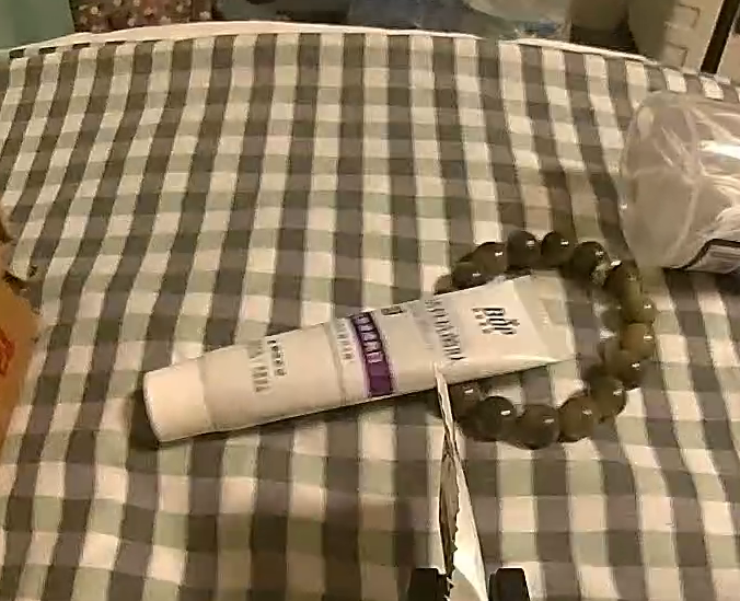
Question: Need the farther of the spot at 670,376 and the spot at 395,230 from the camera.
[a] the spot at 395,230
[b] the spot at 670,376
Answer: a

Question: What's the distance between the spot at 403,388 and the spot at 395,230?
[a] 42 millimetres
[b] 65 millimetres
[c] 101 millimetres
[d] 157 millimetres
Answer: b

Question: Which lies at a shorter distance from the camera: the spot at 403,388 or the spot at 315,176?
[a] the spot at 315,176
[b] the spot at 403,388
Answer: b

Question: how far is the spot at 315,176 from the spot at 533,280 in real life
[a] 57 millimetres
[b] 84 millimetres
[c] 39 millimetres
[d] 123 millimetres
Answer: b

Question: If I'm looking through this camera, how far away is the spot at 533,280?
[a] 206 millimetres
[b] 385 millimetres
[c] 110 millimetres
Answer: a

Question: I want to know how far the spot at 48,281 is from the camera.
[a] 202 millimetres
[b] 50 millimetres
[c] 100 millimetres
[d] 25 millimetres
Answer: a

Question: The spot at 48,281 to the spot at 615,360, how far?
[a] 291 millimetres
[b] 111 millimetres
[c] 179 millimetres
[d] 472 millimetres
Answer: c

Question: distance camera the spot at 615,360
[a] 183 millimetres
[b] 45 millimetres
[c] 115 millimetres
[d] 72 millimetres
Answer: a

